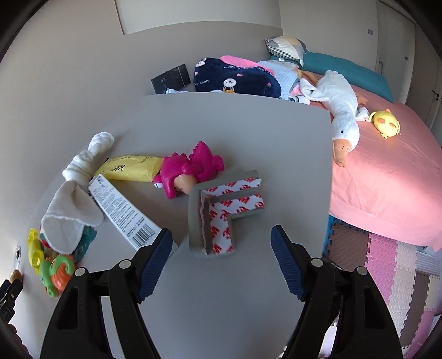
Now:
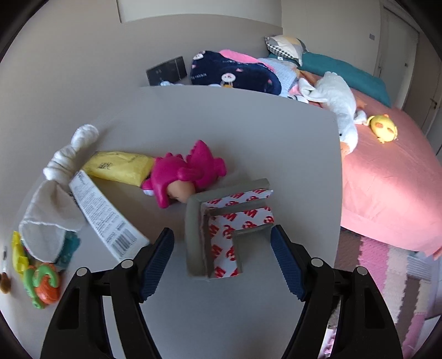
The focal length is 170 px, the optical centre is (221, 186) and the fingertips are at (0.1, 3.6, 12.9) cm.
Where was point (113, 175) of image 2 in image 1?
[126, 175]
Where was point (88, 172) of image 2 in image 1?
[105, 175]
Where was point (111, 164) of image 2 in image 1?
[125, 166]
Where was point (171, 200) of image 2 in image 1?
[178, 192]
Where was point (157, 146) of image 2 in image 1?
[165, 148]
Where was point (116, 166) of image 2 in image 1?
[130, 167]
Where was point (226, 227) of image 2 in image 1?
[223, 211]
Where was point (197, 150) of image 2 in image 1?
[198, 149]
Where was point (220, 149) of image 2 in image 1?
[219, 149]
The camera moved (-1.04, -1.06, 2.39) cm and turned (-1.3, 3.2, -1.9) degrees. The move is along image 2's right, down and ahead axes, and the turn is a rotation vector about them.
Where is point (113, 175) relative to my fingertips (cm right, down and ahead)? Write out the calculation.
Match in image 1: (126, 175)
Lens distortion: too large to triangulate
Depth by eye ≈ 15.3 cm
Right of the camera ≈ -11.5 cm
Down from the camera ≈ -1.1 cm
From the fingertips = (right, down, depth) − fingertips = (-11.5, -1.1, 15.3) − (0.1, 3.6, 12.9) = (-11.6, -4.7, 2.4) cm
Between the fingers? no
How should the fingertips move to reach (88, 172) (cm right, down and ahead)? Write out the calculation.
Match in image 1: (105, 175)
Lens distortion: too large to triangulate
Depth by eye ≈ 16.7 cm
Right of the camera ≈ -17.0 cm
Down from the camera ≈ -1.8 cm
From the fingertips = (right, down, depth) − fingertips = (-17.0, -1.8, 16.7) − (0.1, 3.6, 12.9) = (-17.1, -5.4, 3.8) cm
Between the fingers? no
